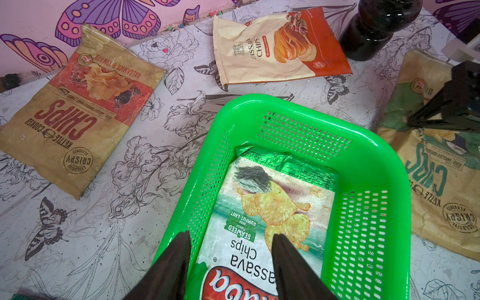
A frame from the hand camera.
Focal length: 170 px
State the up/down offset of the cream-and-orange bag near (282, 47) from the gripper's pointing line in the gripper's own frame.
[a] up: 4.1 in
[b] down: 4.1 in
[a]
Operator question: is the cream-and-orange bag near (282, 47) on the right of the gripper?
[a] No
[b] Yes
[b]
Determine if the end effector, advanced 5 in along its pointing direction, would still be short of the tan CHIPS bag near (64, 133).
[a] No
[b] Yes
[b]
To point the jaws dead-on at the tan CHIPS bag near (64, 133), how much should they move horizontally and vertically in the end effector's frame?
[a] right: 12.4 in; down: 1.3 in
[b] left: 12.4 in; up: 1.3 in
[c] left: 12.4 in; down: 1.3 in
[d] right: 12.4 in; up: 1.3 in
[c]
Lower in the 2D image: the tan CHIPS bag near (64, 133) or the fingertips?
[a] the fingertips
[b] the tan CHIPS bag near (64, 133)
[a]
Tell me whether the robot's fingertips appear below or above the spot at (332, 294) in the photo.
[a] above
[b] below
[a]
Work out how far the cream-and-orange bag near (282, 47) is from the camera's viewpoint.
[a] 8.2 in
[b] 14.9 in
[b]
